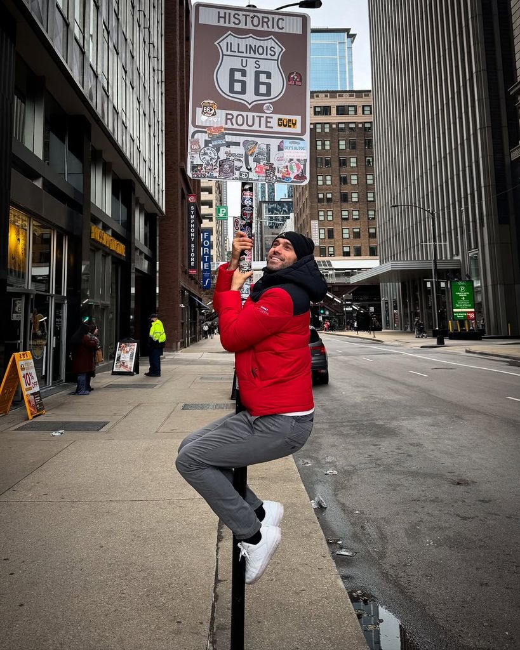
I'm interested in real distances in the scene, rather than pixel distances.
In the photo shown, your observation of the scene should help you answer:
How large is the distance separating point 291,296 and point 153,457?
14.2ft

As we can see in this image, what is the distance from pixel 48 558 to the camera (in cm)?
328

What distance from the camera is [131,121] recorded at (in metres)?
19.7

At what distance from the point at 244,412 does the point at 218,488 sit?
1.22 ft

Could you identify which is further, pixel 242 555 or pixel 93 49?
pixel 93 49

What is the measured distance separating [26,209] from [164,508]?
9.02 meters

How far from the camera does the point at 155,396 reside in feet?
37.2

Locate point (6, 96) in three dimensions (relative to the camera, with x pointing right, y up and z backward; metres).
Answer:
(-4.85, 4.37, -9.08)

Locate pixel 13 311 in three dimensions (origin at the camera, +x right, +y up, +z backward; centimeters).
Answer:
(-532, 28, -1022)

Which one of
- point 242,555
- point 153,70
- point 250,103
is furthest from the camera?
point 153,70

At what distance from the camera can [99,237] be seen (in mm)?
16156

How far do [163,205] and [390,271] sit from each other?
25.2 metres

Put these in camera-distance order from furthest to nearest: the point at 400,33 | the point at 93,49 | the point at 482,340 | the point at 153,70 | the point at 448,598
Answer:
the point at 400,33
the point at 482,340
the point at 153,70
the point at 93,49
the point at 448,598

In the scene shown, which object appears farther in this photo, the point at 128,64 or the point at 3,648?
the point at 128,64

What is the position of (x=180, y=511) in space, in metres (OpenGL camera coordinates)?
(-0.71, -1.66, -4.22)

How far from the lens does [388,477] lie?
542 cm

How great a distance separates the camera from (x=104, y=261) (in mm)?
18062

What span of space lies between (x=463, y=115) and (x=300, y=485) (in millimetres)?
42580

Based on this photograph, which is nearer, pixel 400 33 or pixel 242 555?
pixel 242 555

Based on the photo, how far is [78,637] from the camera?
2426mm

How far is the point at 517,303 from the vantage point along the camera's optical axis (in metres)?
35.3

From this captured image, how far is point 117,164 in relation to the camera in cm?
1853

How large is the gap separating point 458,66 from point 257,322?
4660 cm
